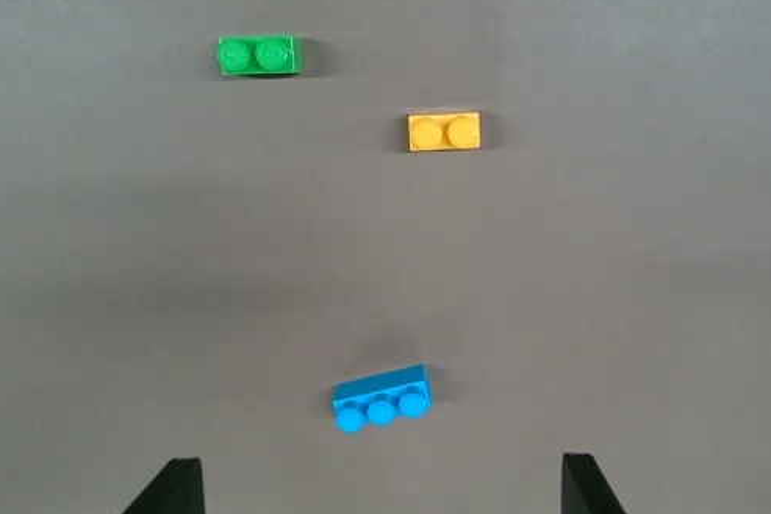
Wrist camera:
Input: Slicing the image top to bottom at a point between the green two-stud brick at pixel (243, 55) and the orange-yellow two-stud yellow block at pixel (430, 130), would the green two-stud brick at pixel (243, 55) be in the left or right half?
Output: left
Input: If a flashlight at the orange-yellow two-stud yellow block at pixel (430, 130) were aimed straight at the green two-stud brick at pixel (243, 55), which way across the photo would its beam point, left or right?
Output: left
